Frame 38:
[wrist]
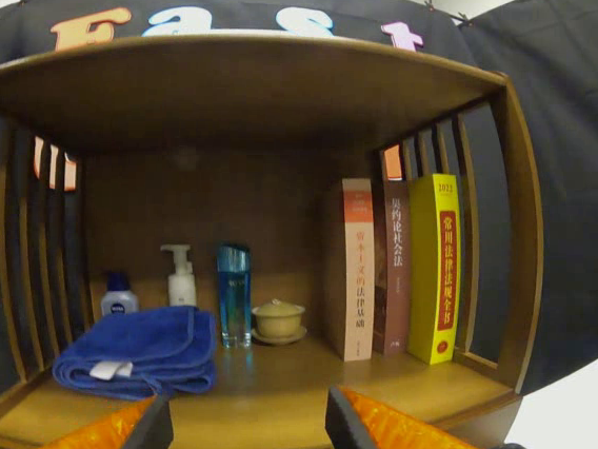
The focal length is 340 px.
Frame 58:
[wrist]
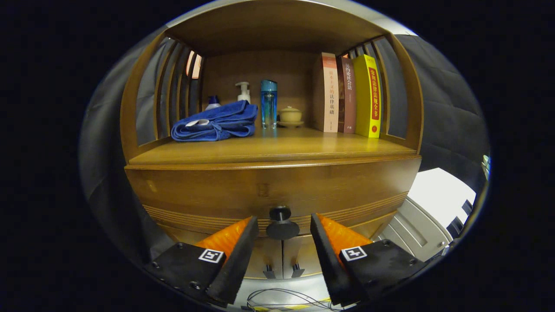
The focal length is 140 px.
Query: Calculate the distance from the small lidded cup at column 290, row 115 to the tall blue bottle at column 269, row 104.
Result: 3.4 inches
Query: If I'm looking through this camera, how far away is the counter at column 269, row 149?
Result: 7.3 inches
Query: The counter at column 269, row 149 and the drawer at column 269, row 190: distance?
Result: 2.4 inches
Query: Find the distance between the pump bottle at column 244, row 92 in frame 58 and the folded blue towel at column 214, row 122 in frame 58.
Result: 10.0 inches
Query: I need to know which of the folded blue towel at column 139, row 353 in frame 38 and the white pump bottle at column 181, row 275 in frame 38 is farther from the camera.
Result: The white pump bottle
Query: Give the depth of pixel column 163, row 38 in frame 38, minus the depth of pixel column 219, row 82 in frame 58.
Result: -7.1 inches
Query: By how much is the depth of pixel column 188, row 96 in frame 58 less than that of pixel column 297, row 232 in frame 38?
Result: 11.2 inches
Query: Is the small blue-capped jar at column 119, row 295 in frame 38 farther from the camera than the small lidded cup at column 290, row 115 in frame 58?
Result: Yes
